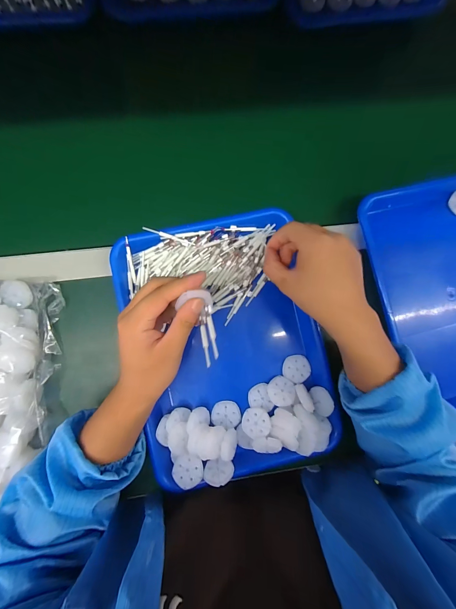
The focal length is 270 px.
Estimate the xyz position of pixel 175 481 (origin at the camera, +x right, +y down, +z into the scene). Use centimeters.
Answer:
(-6.5, 22.1, 33.1)

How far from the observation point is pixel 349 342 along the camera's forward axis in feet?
0.940

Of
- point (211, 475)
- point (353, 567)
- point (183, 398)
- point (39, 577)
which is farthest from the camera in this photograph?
point (183, 398)

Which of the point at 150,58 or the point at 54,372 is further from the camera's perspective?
the point at 150,58

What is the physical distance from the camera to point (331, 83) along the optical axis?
61.9 centimetres

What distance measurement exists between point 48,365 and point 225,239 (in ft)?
0.936

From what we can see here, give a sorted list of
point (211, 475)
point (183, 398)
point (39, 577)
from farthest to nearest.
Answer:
point (183, 398), point (211, 475), point (39, 577)

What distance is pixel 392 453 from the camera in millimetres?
294

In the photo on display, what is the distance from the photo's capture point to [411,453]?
0.904 ft

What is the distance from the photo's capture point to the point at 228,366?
40.9cm

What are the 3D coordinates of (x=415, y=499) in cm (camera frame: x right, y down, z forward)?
(19.0, 19.6, 26.8)

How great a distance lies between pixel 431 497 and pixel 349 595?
13.1 cm

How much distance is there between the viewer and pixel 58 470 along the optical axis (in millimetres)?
269

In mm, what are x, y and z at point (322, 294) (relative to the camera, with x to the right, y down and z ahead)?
(103, -10, 290)

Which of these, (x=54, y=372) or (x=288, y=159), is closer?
(x=54, y=372)

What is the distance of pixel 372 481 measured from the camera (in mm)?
319

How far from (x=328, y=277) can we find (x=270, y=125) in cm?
62.7

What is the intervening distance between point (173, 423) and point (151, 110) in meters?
0.784

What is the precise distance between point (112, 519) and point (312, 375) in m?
0.296

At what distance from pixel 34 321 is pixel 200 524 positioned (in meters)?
0.314

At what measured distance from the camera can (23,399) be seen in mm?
322

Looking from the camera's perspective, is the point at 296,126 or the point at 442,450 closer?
the point at 442,450

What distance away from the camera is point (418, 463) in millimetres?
283
